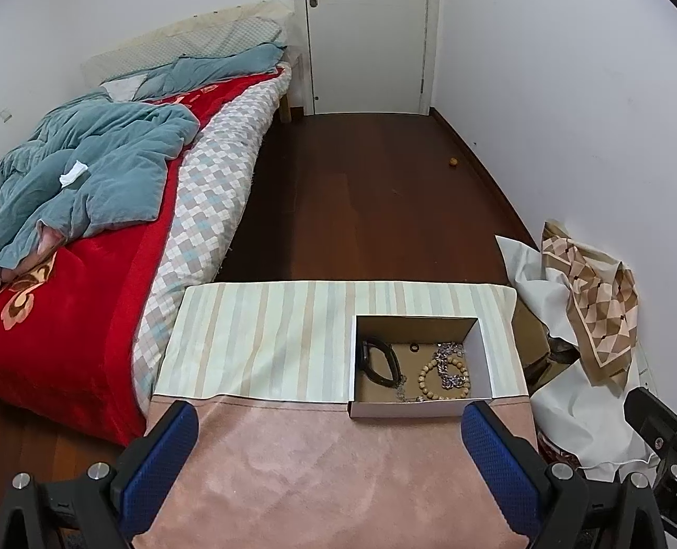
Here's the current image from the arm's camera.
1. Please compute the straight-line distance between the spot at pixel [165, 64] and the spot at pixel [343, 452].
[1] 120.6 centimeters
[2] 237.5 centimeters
[2]
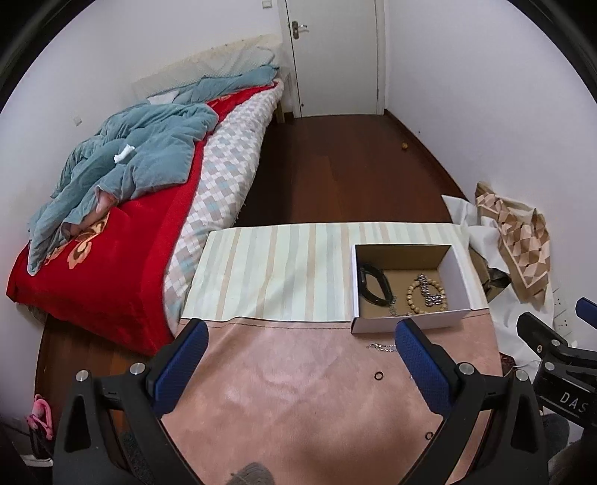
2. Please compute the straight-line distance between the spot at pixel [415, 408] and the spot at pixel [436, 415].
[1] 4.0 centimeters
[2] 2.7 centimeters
[1]
